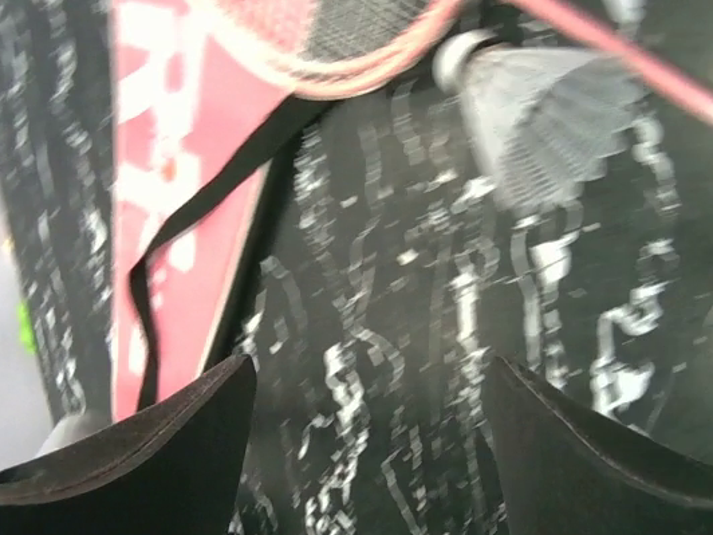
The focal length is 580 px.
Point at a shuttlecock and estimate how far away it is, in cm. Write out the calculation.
Position in the image: (547, 98)
Edges: (472, 139), (621, 65)
Apparent span = sqrt((621 - 472)^2 + (139 - 65)^2) = 166 px
Real span: about 5.7 cm
Depth = focal length * real span / apparent span = 580 * 5.7 / 166 = 19.9 cm
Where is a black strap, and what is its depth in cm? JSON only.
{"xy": [298, 111], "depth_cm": 32.2}
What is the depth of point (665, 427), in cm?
23.9
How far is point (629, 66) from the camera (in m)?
0.196
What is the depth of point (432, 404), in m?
0.319
